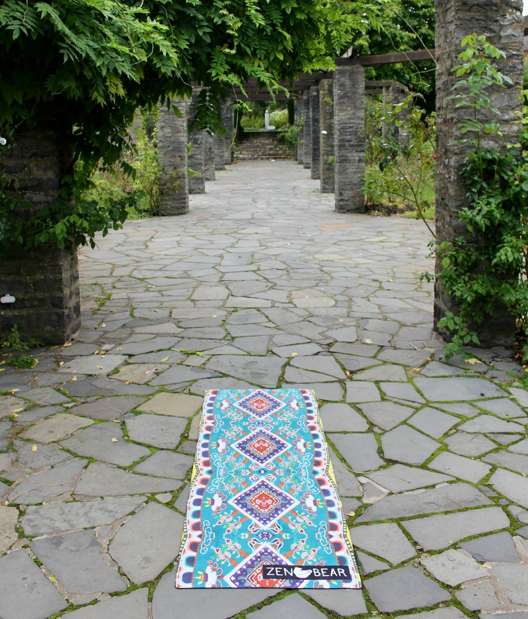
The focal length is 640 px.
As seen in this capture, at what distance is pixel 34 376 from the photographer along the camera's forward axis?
15.3ft

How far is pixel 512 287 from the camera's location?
15.6ft

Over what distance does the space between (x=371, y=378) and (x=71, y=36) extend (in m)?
2.96

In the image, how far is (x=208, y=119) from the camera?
5426 millimetres

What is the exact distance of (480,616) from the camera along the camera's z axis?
93.2 inches

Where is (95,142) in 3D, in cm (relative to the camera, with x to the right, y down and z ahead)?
(-133, -131, 504)

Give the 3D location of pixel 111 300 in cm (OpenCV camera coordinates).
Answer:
(-159, -10, 668)

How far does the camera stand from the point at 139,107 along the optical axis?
5586 millimetres

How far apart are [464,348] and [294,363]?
1.35 m

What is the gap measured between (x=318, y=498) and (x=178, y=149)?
416 inches

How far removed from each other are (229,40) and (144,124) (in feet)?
29.6

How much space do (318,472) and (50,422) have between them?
171 centimetres

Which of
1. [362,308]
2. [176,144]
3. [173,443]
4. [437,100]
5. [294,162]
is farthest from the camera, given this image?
[294,162]

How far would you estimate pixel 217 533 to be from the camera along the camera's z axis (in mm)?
2863

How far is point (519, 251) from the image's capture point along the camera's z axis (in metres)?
4.63

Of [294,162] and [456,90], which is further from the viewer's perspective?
[294,162]

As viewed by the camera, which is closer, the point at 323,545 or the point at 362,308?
the point at 323,545

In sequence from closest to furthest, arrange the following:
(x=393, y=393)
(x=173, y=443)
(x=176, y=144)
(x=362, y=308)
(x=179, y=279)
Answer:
(x=173, y=443) < (x=393, y=393) < (x=362, y=308) < (x=179, y=279) < (x=176, y=144)

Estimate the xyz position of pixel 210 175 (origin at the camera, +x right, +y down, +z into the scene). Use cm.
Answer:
(-182, -454, 2173)

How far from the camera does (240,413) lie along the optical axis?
13.2 ft

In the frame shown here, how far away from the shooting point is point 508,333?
510cm

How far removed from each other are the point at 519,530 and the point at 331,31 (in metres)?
4.52

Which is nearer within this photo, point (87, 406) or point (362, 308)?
point (87, 406)
